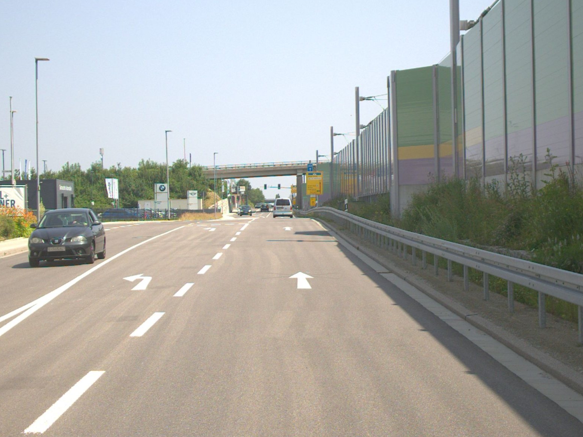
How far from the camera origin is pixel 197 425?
878cm

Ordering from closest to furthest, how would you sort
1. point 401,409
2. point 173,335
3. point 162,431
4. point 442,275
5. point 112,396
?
point 162,431, point 401,409, point 112,396, point 173,335, point 442,275

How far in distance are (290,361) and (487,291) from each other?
8869 mm

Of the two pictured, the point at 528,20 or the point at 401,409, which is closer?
the point at 401,409

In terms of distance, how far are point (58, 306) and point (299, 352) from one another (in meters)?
7.54

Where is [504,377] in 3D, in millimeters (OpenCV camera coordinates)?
(1873, 1390, 11258)

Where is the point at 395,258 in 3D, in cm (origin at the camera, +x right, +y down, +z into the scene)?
(256, 98, 3161)

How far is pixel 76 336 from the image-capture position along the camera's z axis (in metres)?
14.8

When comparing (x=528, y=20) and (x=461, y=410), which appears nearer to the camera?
(x=461, y=410)

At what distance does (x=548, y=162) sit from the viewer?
29.4 metres

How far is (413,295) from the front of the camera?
2081 centimetres

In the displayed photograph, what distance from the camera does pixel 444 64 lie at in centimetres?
4927

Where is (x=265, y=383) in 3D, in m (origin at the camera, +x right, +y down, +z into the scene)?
(-0.22, 1.40, 10.96)

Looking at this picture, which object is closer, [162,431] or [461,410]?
[162,431]

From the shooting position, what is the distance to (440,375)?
11.4 meters

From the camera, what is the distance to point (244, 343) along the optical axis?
13.9m

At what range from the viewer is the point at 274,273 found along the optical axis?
26652 millimetres

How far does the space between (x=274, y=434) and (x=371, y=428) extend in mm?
687

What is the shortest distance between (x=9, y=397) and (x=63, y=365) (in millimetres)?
1963

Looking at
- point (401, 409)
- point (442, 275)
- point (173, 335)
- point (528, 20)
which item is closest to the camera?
point (401, 409)

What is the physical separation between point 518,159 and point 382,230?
8.76 metres

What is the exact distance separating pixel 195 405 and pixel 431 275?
15.5 m

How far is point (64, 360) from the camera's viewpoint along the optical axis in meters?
12.5
